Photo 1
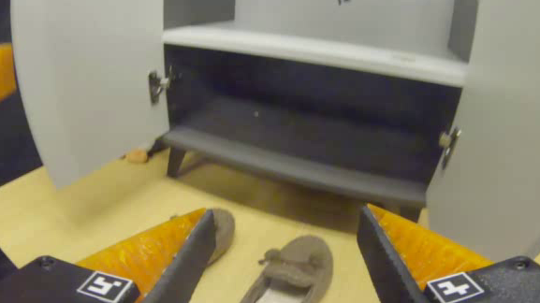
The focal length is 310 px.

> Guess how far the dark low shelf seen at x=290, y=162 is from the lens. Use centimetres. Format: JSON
{"answer_cm": 47.1}
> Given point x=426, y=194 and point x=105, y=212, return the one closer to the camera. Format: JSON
{"answer": "point x=426, y=194"}
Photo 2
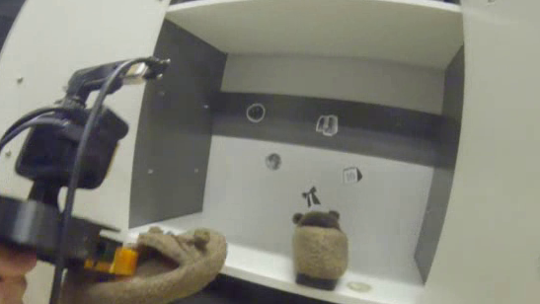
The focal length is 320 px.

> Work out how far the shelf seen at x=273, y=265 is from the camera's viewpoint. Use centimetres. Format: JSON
{"answer_cm": 41.3}
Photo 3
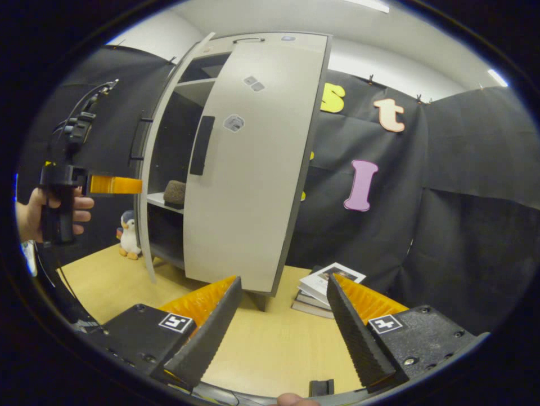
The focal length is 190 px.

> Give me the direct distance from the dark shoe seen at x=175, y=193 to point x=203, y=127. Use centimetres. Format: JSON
{"answer_cm": 21.1}
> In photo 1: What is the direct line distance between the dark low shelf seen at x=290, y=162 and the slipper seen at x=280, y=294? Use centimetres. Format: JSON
{"answer_cm": 22.9}
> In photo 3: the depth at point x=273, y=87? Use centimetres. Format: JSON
{"answer_cm": 34.5}
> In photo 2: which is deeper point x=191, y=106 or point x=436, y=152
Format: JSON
{"answer": "point x=191, y=106"}
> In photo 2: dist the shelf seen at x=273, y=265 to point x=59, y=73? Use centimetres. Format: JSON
{"answer_cm": 41.6}
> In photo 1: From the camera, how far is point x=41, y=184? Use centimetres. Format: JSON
{"answer_cm": 53.4}
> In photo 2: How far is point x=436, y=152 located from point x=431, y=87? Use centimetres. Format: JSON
{"answer_cm": 15.3}
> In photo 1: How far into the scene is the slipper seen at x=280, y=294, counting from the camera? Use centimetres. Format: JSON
{"answer_cm": 37.3}
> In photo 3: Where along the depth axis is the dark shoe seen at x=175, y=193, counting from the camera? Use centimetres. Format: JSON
{"answer_cm": 43.3}
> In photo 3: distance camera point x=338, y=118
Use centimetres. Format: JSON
{"answer_cm": 76.8}
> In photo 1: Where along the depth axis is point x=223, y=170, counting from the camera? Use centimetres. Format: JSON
{"answer_cm": 65.2}
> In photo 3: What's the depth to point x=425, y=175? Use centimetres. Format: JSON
{"answer_cm": 67.6}
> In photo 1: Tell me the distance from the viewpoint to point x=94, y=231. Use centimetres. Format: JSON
{"answer_cm": 45.7}
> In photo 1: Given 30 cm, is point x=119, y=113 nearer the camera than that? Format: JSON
{"answer": false}
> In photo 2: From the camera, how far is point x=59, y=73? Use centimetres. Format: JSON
{"answer_cm": 32.9}
